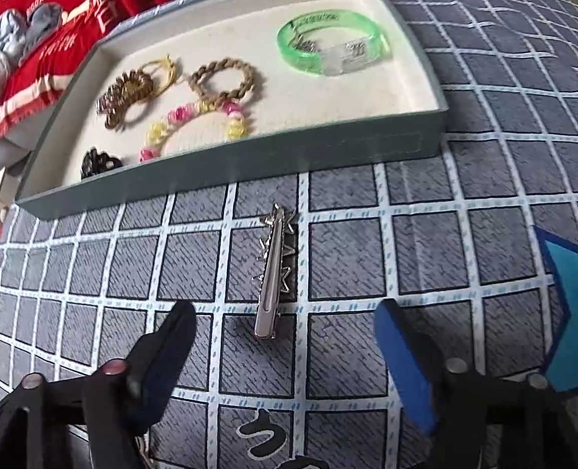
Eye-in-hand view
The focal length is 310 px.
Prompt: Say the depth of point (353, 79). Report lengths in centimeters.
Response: Around 17.8cm.

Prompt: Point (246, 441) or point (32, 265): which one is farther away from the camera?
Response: Point (32, 265).

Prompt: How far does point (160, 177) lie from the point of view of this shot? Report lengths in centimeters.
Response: Its depth is about 15.5cm.

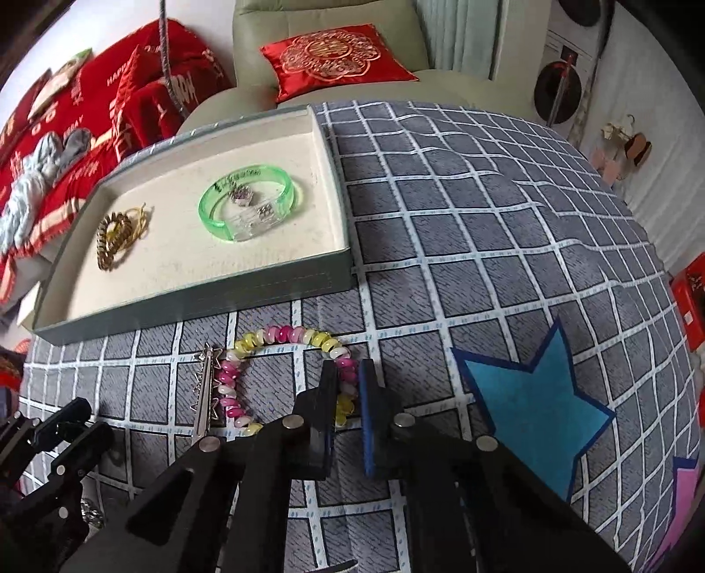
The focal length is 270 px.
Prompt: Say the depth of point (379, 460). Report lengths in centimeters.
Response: Around 6.4cm.

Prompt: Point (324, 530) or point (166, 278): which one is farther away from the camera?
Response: Point (166, 278).

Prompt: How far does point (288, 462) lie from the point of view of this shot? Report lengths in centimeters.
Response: Its depth is about 6.4cm.

